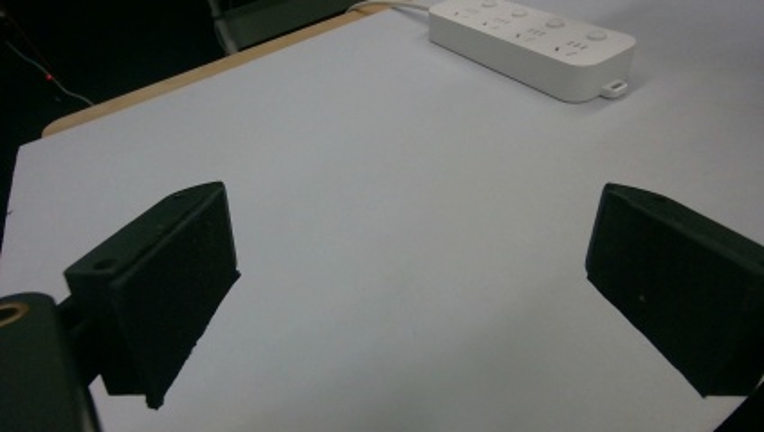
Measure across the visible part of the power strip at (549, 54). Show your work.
True span ≈ 19.9 cm
Endpoints: (430, 21), (628, 76)
Span in pixels = √((628 - 430)² + (76 - 21)²) = 205 px
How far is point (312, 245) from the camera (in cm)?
24.5
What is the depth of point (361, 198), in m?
0.269
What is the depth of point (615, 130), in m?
0.279
